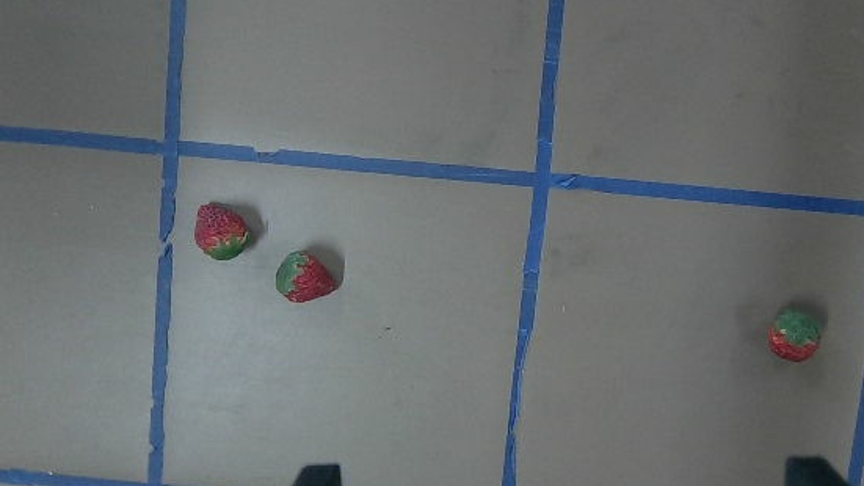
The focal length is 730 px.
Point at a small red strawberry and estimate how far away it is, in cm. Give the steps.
Location: (221, 229)
Edges: (196, 221), (244, 245)
Size in the image = sqrt((244 - 196)^2 + (245 - 221)^2) = 54 px
Physical size: about 3.3 cm
Depth = focal length * physical size / size in the image = 730 * 3.3 / 54 = 44.6 cm
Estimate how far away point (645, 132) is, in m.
0.480
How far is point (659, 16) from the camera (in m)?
0.472
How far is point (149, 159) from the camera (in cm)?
47.9
